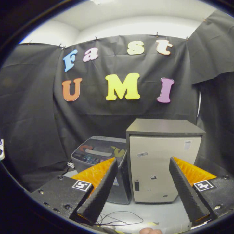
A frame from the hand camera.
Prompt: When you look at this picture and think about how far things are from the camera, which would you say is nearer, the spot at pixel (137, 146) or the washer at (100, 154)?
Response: the spot at pixel (137, 146)

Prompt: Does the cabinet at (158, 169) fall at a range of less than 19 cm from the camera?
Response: no

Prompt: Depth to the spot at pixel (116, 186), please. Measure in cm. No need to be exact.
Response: 55 cm

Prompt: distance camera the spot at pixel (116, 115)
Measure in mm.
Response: 1105 mm

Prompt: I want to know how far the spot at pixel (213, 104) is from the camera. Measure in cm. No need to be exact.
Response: 59 cm

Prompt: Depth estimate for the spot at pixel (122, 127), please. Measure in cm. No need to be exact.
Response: 112 cm

